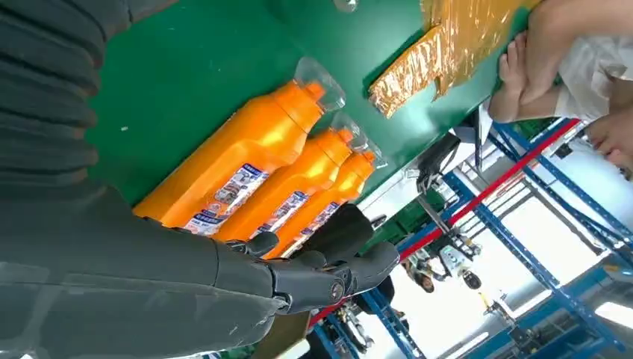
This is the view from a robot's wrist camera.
[INFO] the spot at (581, 25) distance from viewpoint: 22.3 inches.
[INFO] more distant: the spot at (567, 105) or the spot at (263, 226): The spot at (567, 105).
[INFO] line length the spot at (581, 25) to the spot at (410, 50): 15.2 inches.
[INFO] nearer item, the spot at (227, 192) vs the spot at (410, 50): The spot at (227, 192).
